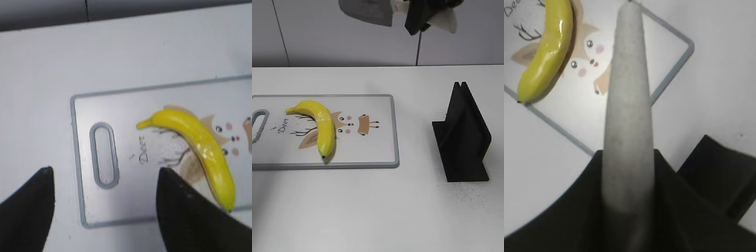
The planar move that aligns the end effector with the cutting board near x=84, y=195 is 0.030 metres to the left and 0.190 metres down.
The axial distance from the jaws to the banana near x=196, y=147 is 0.254 metres.
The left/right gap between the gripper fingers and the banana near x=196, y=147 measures 0.143 metres to the right.
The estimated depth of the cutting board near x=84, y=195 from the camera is 0.419 metres.
